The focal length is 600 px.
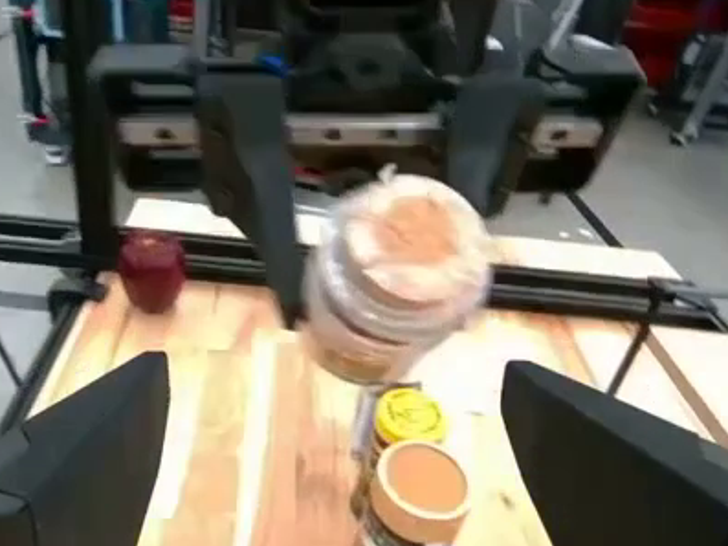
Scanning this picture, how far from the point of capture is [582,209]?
294.0 centimetres

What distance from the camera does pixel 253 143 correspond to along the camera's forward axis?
18.2 cm

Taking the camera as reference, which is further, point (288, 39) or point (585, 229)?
point (585, 229)

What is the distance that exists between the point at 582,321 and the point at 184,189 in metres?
0.62

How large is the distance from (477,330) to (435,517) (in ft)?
1.22

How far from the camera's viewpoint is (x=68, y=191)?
2245mm

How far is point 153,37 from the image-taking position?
2.21 m

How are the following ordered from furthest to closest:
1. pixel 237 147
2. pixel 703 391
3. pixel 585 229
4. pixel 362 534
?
pixel 585 229 > pixel 703 391 > pixel 362 534 > pixel 237 147

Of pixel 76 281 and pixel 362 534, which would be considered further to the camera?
pixel 76 281

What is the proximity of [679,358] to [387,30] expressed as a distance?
358 mm

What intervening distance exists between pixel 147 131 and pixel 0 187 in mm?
2415

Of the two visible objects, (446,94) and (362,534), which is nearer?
(446,94)

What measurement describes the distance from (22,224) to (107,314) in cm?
19.0

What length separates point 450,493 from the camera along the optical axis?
36.5 centimetres

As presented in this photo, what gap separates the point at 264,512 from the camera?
44.5 centimetres

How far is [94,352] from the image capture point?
547 millimetres

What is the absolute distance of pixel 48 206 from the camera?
2142 mm

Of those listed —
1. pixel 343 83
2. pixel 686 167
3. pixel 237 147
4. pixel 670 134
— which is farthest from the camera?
pixel 670 134

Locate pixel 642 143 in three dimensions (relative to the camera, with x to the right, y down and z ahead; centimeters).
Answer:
(174.2, -81.9, 403.8)

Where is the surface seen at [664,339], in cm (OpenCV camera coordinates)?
(22.1, 5.0, 47.5)

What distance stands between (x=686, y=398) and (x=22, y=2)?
2.54m

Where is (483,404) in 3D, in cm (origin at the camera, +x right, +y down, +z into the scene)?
(11.3, 12.7, 59.5)

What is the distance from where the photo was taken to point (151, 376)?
90 millimetres
